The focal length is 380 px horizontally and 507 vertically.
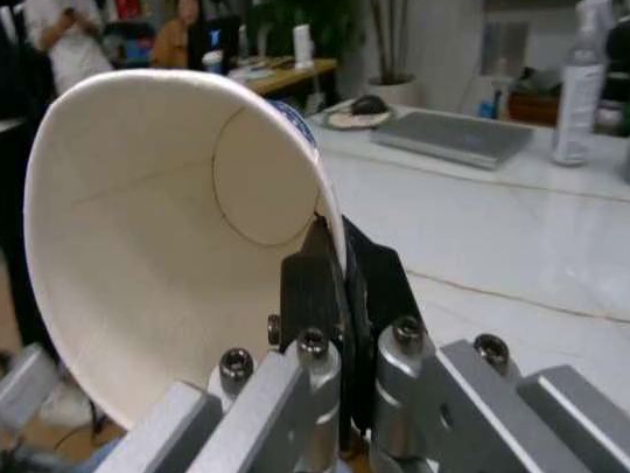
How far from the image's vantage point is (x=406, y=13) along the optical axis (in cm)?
281.5

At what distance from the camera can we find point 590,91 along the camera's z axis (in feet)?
2.301

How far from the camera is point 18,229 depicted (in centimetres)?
122.7

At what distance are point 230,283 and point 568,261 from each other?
1.710 feet

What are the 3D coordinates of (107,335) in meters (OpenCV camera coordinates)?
(-0.090, 0.032, 0.158)

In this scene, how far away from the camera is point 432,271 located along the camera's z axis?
0.550m

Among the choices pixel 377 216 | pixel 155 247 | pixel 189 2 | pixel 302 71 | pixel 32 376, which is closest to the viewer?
pixel 155 247

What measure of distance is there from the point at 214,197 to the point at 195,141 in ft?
0.088

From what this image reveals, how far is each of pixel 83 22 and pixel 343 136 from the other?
2.888m

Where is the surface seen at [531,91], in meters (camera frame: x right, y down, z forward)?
(1.189, -0.598, 2.156)

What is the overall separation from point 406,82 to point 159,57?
1.771m

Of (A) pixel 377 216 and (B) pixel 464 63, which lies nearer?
(A) pixel 377 216

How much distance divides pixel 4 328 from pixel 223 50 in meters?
1.731

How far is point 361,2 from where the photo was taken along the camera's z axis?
3.184m

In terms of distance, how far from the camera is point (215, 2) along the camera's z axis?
3914 mm

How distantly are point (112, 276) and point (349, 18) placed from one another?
3.391m

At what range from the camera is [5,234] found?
1.224 meters

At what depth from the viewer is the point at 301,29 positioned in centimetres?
202.4

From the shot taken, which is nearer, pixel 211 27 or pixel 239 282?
pixel 239 282

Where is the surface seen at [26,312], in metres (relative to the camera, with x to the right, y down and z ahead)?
(-1.082, 0.213, 1.347)

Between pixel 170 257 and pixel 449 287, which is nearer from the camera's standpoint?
pixel 170 257

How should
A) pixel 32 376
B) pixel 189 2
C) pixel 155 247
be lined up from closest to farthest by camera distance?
pixel 155 247
pixel 32 376
pixel 189 2

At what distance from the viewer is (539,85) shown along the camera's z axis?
2.152m
